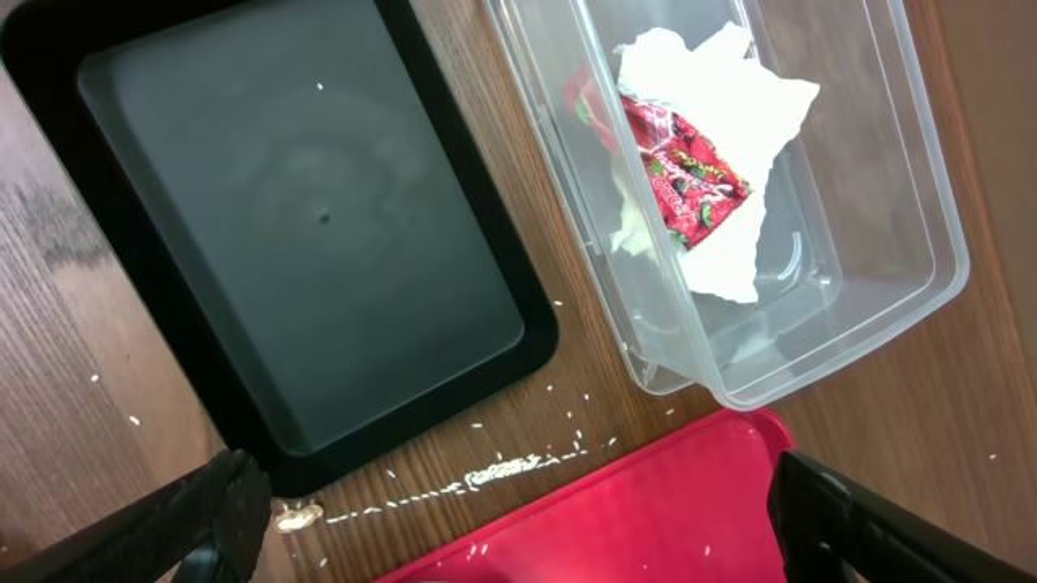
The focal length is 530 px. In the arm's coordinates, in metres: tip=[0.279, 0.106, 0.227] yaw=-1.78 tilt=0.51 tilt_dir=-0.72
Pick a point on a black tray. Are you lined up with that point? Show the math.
Black tray: at (347, 302)
Where the gripper would land: (413, 341)
Gap right in the image: about -0.039 m
Gap up in the image: about 0.024 m
Image right, in the arm's axes = (cos(yaw), sin(yaw)) = (cos(-1.78), sin(-1.78)) = (-0.208, -0.978)
Image up, in the arm's axes = (-sin(yaw), cos(yaw)) = (0.978, -0.208)
Move = gap right * image right + gap up * image up = -0.039 * (-0.208, -0.978) + 0.024 * (0.978, -0.208) = (0.032, 0.033) m
New position = tip + move = (0.279, 0.106) + (0.032, 0.033) = (0.311, 0.139) m
Distance to move = sqrt(0.032^2 + 0.033^2) = 0.046 m
Lined up (within 0.02 m)? 0.046 >= 0.02, so no
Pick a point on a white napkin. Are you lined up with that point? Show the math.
White napkin: at (747, 106)
Where the gripper would land: (413, 341)
Gap right in the image: about 0.208 m
Gap up in the image: about 0.152 m
Image right, in the arm's axes = (cos(yaw), sin(yaw)) = (cos(-1.78), sin(-1.78)) = (-0.208, -0.978)
Image up, in the arm's axes = (-sin(yaw), cos(yaw)) = (0.978, -0.208)
Move = gap right * image right + gap up * image up = 0.208 * (-0.208, -0.978) + 0.152 * (0.978, -0.208) = (0.105, -0.235) m
New position = tip + move = (0.279, 0.106) + (0.105, -0.235) = (0.384, -0.129) m
Distance to move = sqrt(0.105^2 + (-0.235)^2) = 0.257 m
Lined up (within 0.02 m)? 0.257 >= 0.02, so no
